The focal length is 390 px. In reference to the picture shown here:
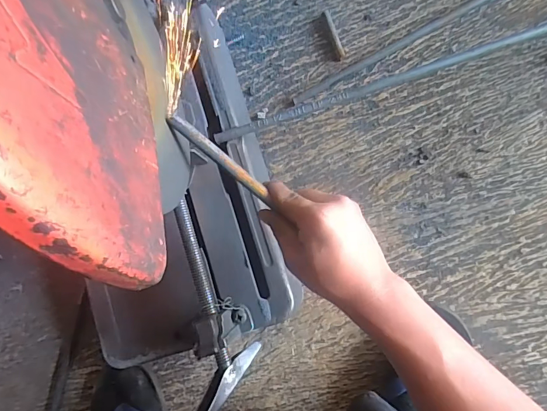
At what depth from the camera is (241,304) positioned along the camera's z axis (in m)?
0.470

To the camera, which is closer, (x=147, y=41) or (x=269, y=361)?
(x=147, y=41)

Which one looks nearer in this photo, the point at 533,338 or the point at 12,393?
the point at 533,338

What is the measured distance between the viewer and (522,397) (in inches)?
10.86

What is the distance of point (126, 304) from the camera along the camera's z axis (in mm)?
495

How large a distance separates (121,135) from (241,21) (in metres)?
0.444

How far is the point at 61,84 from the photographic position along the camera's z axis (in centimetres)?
15.8

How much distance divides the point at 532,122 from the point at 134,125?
505mm

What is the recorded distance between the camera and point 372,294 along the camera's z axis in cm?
30.1

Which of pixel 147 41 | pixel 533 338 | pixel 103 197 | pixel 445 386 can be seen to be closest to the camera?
pixel 103 197

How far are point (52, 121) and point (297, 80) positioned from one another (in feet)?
1.459

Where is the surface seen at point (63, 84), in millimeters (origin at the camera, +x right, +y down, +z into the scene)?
(-84, -48, 159)

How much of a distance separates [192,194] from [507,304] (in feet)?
1.384

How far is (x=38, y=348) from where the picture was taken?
1.906 feet

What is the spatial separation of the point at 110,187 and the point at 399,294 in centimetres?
23.0

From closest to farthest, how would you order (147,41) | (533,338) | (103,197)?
(103,197) < (147,41) < (533,338)

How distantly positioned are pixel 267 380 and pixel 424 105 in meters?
0.427

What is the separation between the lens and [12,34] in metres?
0.141

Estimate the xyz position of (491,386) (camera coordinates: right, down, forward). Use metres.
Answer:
(0.154, 0.128, 0.277)

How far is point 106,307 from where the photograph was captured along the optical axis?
1.630 ft

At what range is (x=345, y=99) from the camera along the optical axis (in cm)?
47.2

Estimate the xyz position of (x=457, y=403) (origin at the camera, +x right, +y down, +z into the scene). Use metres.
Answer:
(0.127, 0.136, 0.270)

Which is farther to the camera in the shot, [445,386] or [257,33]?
[257,33]
